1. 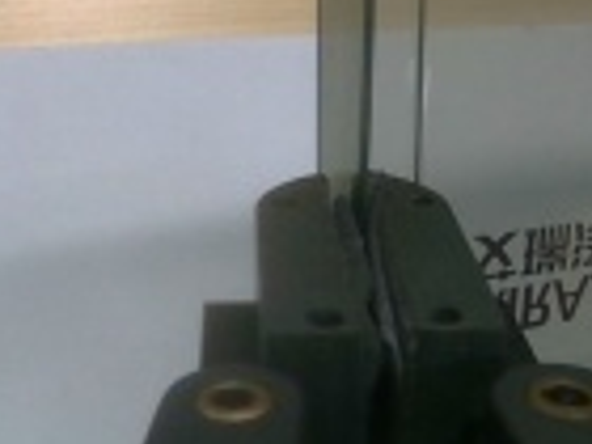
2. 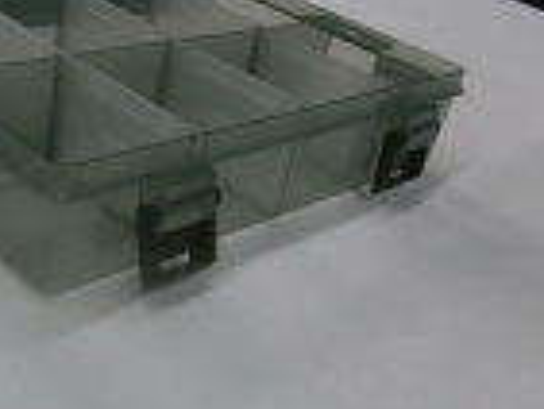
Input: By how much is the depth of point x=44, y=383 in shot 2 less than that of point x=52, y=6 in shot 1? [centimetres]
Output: 4.2 cm.
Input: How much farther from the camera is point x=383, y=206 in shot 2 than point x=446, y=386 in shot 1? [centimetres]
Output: 23.5 cm.
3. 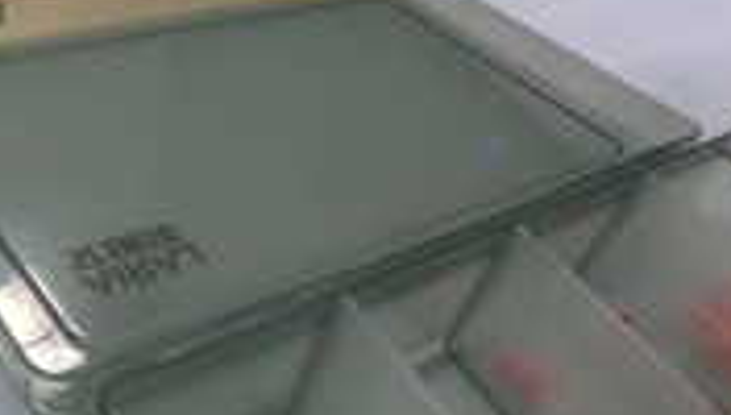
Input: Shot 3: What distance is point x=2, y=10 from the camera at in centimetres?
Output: 23.4 cm.
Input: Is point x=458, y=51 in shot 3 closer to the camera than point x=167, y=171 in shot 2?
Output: Nope.
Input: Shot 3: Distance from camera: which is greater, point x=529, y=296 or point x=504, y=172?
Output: Point x=504, y=172.
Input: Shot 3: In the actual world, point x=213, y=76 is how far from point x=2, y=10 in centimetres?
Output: 6.0 cm.
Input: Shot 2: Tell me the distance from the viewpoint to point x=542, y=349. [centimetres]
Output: 25.6 cm.
